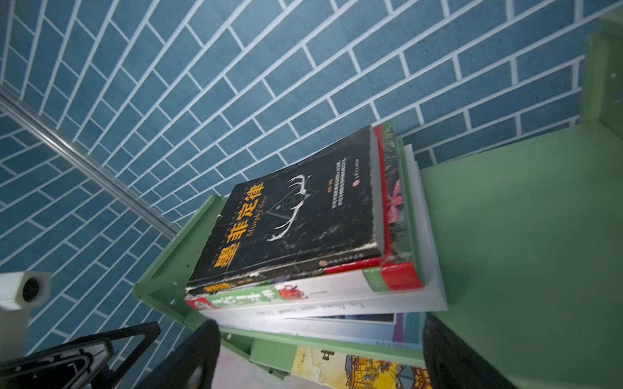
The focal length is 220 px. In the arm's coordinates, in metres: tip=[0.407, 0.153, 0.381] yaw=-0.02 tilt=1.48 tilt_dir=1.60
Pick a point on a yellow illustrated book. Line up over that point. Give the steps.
Yellow illustrated book: pixel (364, 370)
Where the gripper would land: below the image
Gap right in the image ≈ -0.068 m
Gap up in the image ≈ 0.081 m
Image right, in the arm's axes = (cos(yaw), sin(yaw)) = (cos(-0.02), sin(-0.02)) = (1.000, -0.020)
Image up, in the arm's axes = (-sin(yaw), cos(yaw)) = (0.020, 1.000)
Move = gap right × image right + gap up × image up = -0.068 × (1.000, -0.020) + 0.081 × (0.020, 1.000) = (-0.066, 0.082) m
New position = tip + move = (0.407, 0.153) + (-0.066, 0.082) = (0.341, 0.235) m
Length of the move = √((-0.066)² + 0.082²) = 0.105 m
Lined up before moving (within 0.02 m)? 0.105 ≥ 0.02, so no
